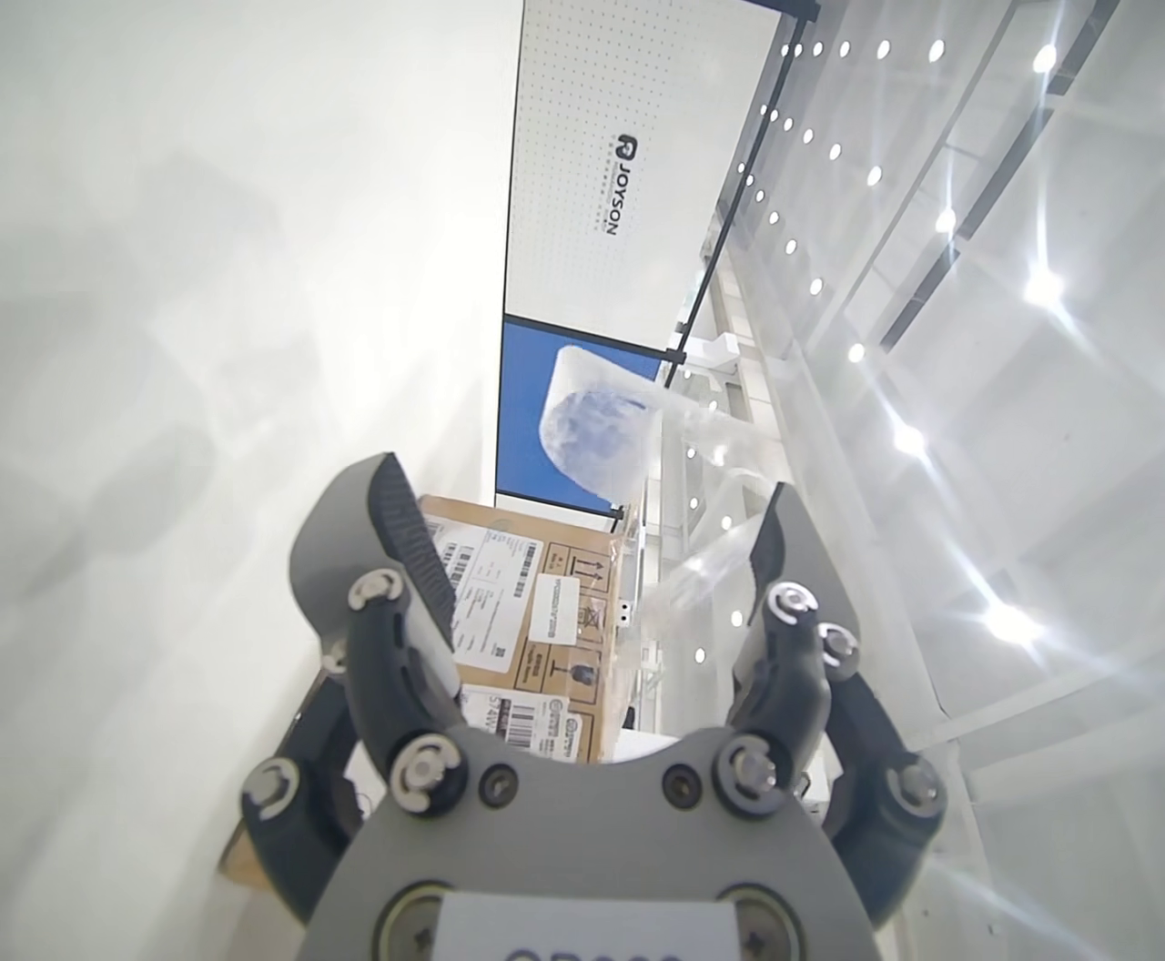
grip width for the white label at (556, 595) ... 29 millimetres.
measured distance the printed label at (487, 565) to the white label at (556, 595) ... 50 millimetres.
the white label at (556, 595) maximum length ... 45 millimetres.
